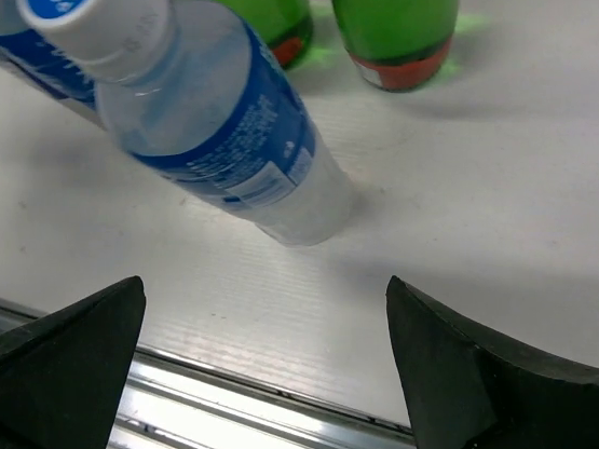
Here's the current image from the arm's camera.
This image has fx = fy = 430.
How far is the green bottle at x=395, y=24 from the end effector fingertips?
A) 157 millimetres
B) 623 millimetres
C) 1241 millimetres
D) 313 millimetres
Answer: A
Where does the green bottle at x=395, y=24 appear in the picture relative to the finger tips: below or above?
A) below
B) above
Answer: B
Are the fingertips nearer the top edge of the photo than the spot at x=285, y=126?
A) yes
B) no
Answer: B
